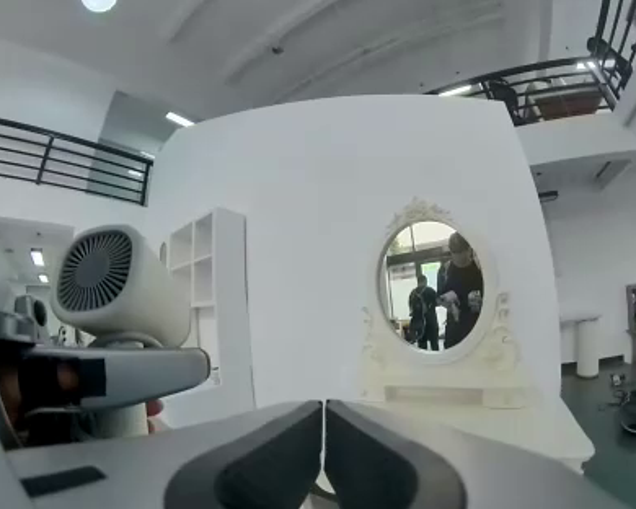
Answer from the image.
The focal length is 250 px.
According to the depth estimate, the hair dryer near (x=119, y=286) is 119 millimeters from the camera.
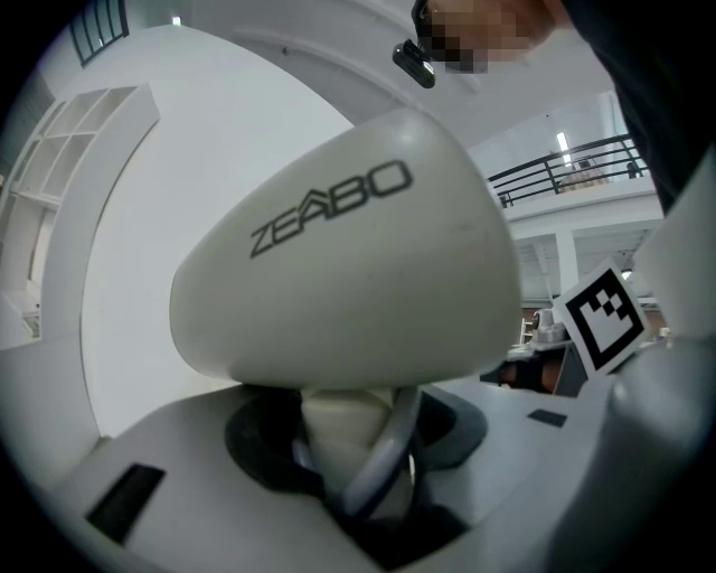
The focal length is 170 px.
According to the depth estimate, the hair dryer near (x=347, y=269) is 39 millimeters from the camera.
